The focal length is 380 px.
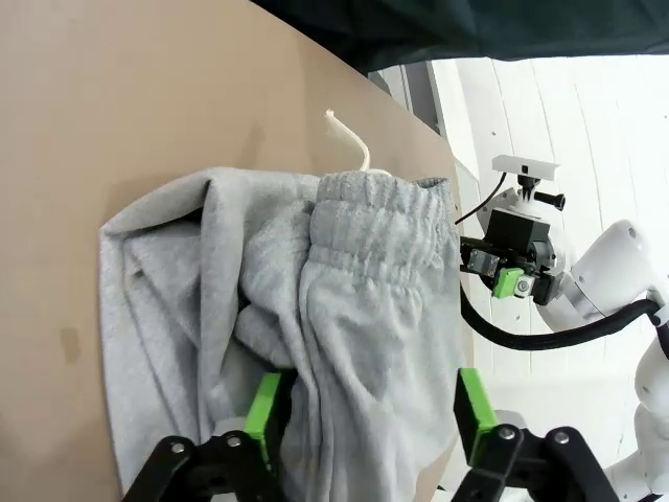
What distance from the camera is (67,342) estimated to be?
9.8 centimetres

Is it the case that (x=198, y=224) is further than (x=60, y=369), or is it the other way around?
(x=198, y=224)

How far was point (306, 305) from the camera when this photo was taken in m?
0.115

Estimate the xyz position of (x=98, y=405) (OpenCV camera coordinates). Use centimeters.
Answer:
(-7.9, 5.1, 10.4)

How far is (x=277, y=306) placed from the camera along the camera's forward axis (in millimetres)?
114

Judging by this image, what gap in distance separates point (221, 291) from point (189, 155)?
2.71 inches

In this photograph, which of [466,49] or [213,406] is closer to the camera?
[213,406]

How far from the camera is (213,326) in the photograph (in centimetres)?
11.9

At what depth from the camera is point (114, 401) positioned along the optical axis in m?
0.109

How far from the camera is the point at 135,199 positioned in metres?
0.127

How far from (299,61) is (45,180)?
195 mm

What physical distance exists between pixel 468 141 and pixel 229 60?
43.34 inches

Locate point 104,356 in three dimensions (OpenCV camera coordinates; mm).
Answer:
(-78, 34, 109)

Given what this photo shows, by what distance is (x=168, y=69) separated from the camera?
0.142 meters

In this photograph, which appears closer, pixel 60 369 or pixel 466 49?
pixel 60 369

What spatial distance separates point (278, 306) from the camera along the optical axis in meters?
0.114

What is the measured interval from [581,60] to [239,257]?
1841mm

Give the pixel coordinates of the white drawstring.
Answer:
[359,143]
